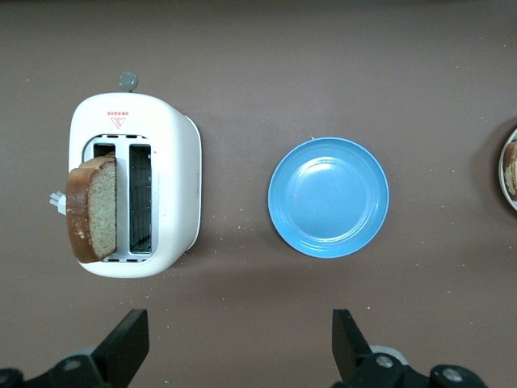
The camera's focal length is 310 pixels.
> Picture the camera frozen in place: which way must the slice move to reach the horizontal centre of the image?
Right
> To widen the gripper's gap from the blue plate at x=329, y=193, is a move to the left or to the right needed?
Left
> To be at the slice, must the blue plate at x=329, y=193 go farther from the camera or closer to it?
Closer
